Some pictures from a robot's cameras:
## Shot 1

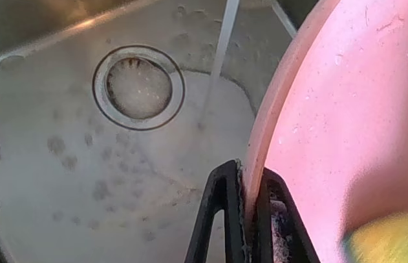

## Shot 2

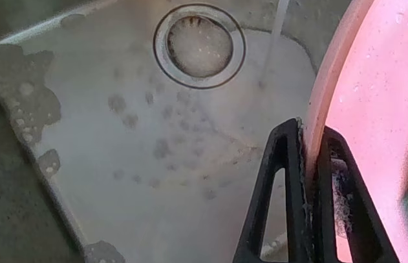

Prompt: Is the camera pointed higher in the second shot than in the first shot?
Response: No

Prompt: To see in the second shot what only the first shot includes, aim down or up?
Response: Up

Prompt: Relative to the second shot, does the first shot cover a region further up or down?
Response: Up

